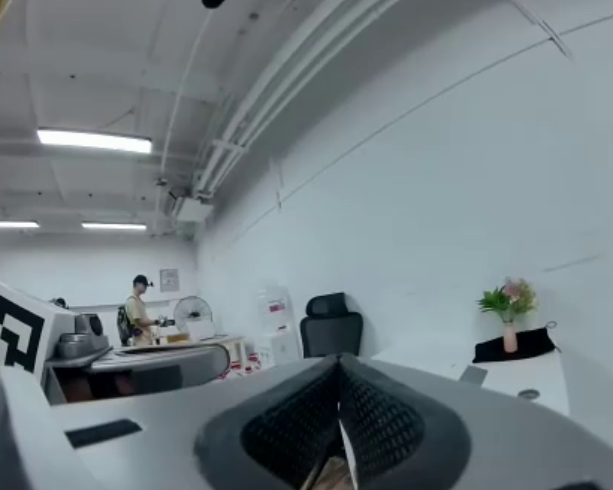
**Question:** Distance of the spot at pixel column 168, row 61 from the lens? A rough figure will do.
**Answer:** About 1.81 m.

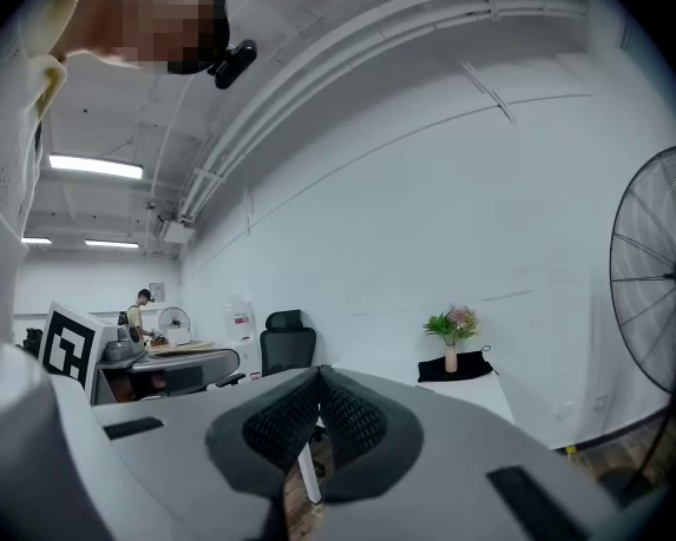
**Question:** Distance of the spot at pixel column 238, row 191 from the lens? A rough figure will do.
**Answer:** About 2.21 m.

